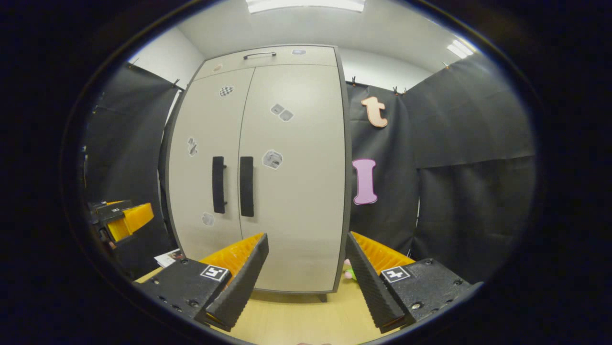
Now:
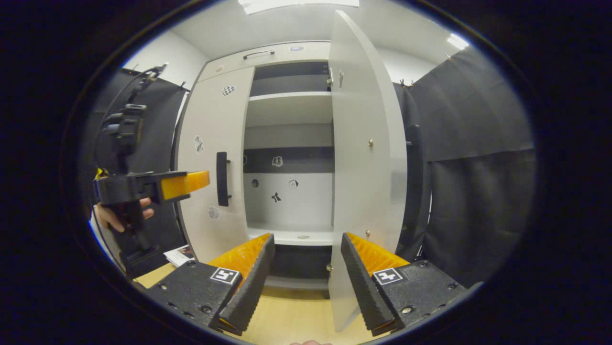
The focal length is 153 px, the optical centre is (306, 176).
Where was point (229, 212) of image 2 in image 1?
[225, 219]
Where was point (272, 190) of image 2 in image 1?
hidden
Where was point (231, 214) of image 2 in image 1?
[227, 221]
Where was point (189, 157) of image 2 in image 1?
[181, 159]
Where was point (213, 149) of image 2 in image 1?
[209, 153]
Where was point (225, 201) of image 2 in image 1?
[221, 208]
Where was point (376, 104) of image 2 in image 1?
moved
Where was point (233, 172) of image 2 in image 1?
[230, 177]
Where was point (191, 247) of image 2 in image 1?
[181, 252]
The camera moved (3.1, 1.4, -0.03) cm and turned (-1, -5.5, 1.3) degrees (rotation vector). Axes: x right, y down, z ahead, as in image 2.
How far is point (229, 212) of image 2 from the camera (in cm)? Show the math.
In image 1: (225, 219)
Lens distortion: too large to triangulate
Depth ~ 36.4 cm
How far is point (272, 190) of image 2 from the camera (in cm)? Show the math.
In image 1: hidden, so can't triangulate
Depth ~ 63.3 cm
